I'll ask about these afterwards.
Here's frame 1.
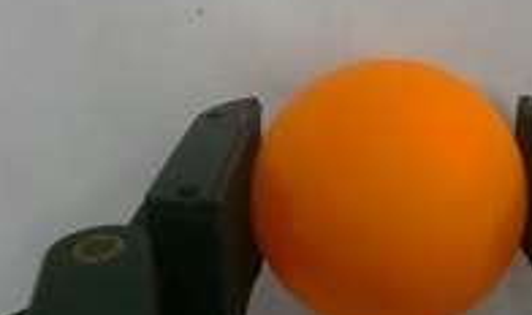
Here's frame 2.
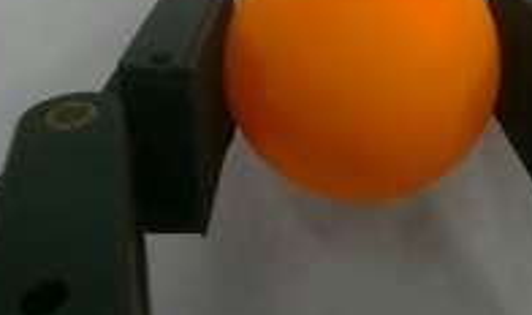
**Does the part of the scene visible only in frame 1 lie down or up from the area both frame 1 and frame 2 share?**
Up.

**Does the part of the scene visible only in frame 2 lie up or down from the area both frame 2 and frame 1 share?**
Down.

